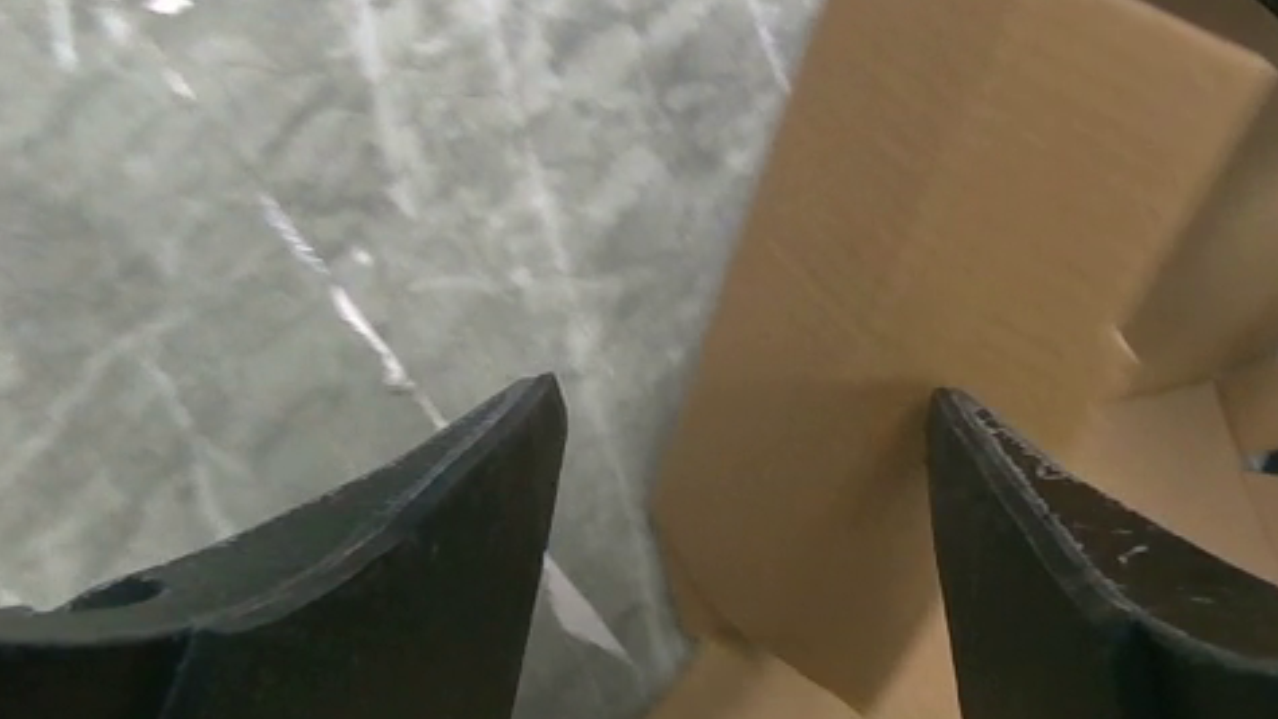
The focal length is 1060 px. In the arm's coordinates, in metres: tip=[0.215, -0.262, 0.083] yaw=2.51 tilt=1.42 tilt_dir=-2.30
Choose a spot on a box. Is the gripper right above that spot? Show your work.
Box: pixel (1069, 184)
Going straight down, the gripper lands at: (560, 528)
Error right in the image ≈ 0.022 m
Error up in the image ≈ 0.021 m
Image right, in the arm's axes = (cos(yaw), sin(yaw)) = (cos(2.51), sin(2.51)) = (-0.807, 0.590)
Image up, in the arm's axes = (-sin(yaw), cos(yaw)) = (-0.590, -0.807)
Move = error right × image right + error up × image up = 0.022 × (-0.807, 0.590) + 0.021 × (-0.590, -0.807) = (-0.030, -0.004) m
New position = tip + move = (0.215, -0.262) + (-0.030, -0.004) = (0.185, -0.266) m
Length of the move = √((-0.030)² + (-0.004)²) = 0.030 m
Lined up (within 0.02 m)? 0.030 ≥ 0.02, so no
